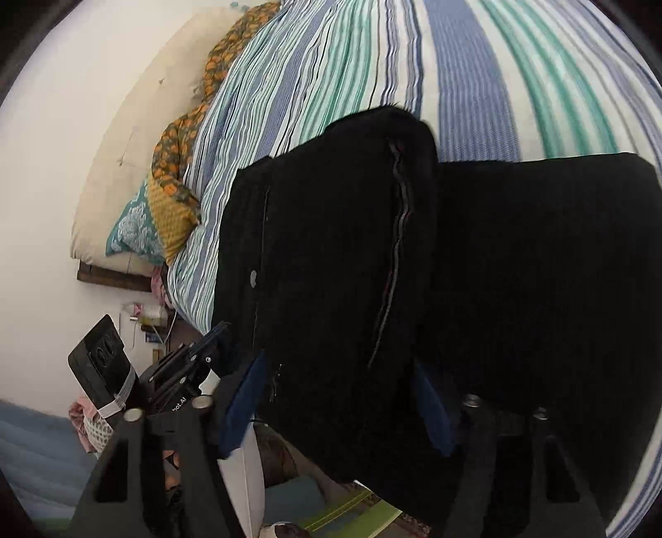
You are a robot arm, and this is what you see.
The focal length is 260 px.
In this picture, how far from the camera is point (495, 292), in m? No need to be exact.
0.10 metres.
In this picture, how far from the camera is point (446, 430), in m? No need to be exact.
0.06 metres.
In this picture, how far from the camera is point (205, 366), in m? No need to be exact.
0.19 metres.
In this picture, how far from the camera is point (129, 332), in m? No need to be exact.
0.89 metres.
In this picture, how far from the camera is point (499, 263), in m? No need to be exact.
0.10 metres.
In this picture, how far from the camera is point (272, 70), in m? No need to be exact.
0.42 metres.
